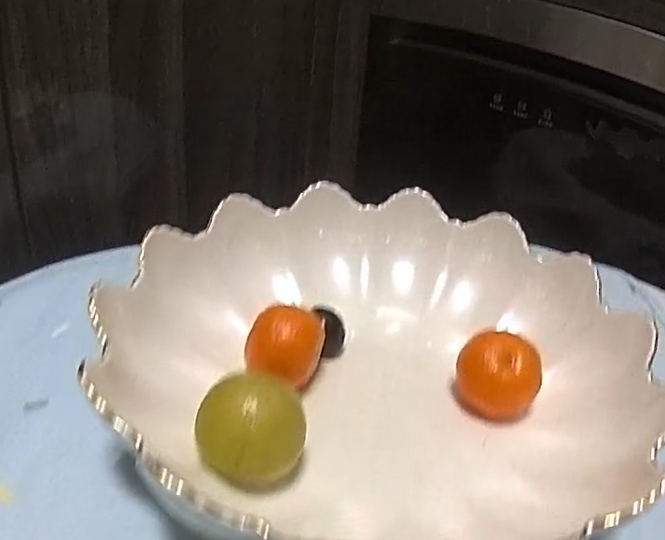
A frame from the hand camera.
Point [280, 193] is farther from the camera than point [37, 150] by 25.4 centimetres.
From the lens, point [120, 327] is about 25.9 centimetres away.
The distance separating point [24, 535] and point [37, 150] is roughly 35.2 centimetres.
